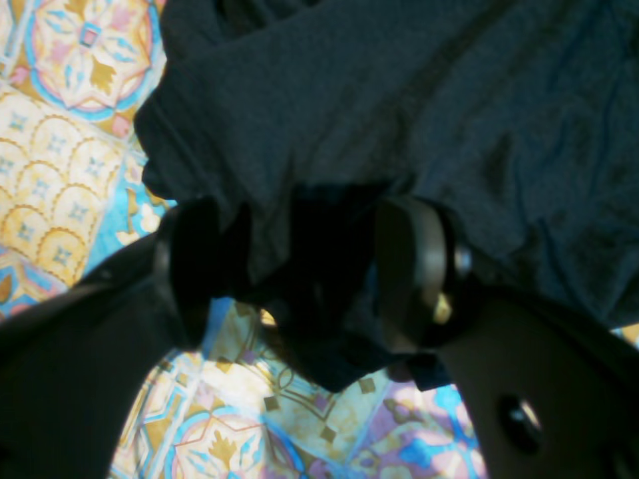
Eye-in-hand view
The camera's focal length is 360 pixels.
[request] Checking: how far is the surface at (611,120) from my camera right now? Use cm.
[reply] 15.1
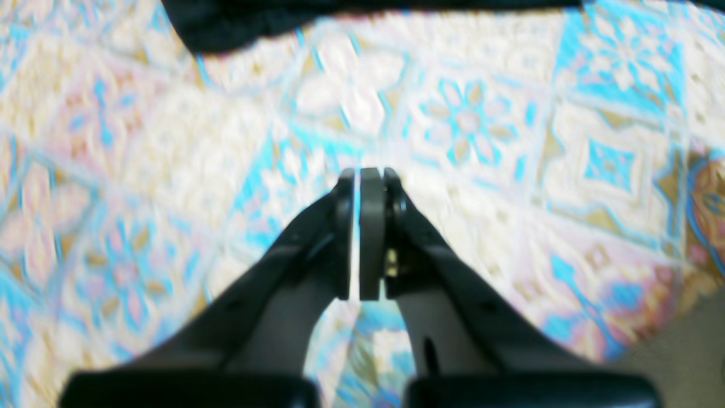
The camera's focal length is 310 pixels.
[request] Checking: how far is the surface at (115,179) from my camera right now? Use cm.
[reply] 21.9
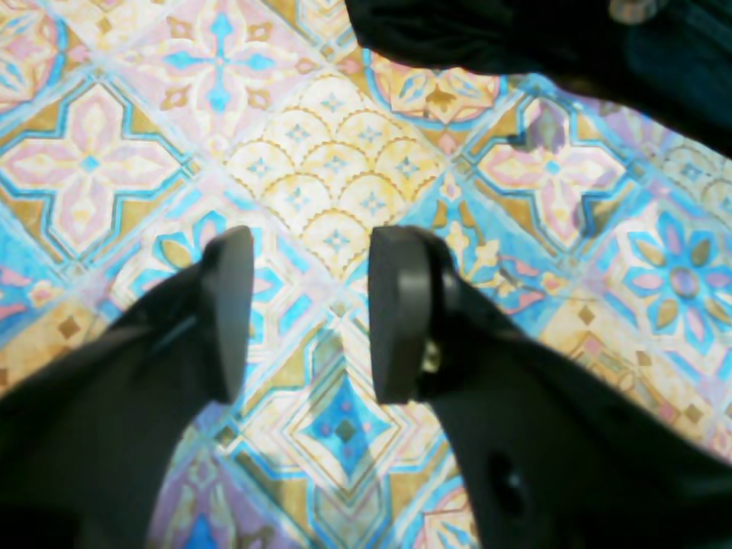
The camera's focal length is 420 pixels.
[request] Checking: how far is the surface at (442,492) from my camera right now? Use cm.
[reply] 18.2
